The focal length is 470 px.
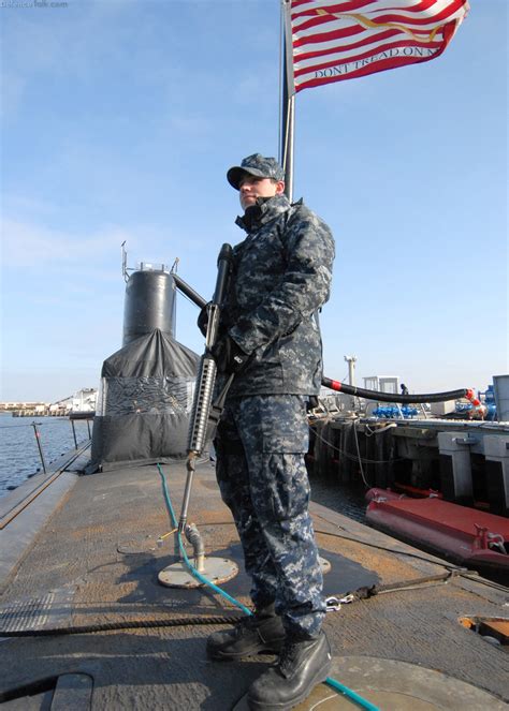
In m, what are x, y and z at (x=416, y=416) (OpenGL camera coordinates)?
(6.15, -2.33, -17.92)

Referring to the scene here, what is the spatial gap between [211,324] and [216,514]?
3.01 metres

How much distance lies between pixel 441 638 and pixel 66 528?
3709 mm

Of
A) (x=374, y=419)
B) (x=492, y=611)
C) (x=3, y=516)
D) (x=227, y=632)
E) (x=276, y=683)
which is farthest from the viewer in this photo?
(x=374, y=419)

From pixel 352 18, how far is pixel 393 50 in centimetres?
66

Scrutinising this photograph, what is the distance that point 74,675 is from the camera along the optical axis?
6.26ft

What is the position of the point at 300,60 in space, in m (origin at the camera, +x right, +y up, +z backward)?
(0.54, 3.50, -5.58)

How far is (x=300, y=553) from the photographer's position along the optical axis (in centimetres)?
190

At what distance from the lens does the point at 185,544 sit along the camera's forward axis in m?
3.67

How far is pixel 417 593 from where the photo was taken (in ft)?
9.02

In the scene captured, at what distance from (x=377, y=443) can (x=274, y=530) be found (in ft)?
39.1

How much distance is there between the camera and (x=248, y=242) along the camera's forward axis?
7.77ft

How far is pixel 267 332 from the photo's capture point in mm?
1990

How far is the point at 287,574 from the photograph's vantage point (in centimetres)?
186

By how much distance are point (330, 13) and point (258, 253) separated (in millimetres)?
4875

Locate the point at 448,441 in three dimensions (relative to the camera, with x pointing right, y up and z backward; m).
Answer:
(3.83, -1.70, -9.31)

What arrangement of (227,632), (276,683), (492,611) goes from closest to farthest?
(276,683)
(227,632)
(492,611)

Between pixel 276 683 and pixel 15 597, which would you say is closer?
pixel 276 683

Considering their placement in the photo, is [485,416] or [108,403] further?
[485,416]

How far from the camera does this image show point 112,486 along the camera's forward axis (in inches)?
262

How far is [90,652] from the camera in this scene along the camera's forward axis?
83.0 inches

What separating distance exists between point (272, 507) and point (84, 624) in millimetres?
1282

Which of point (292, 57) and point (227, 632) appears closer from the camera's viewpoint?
point (227, 632)
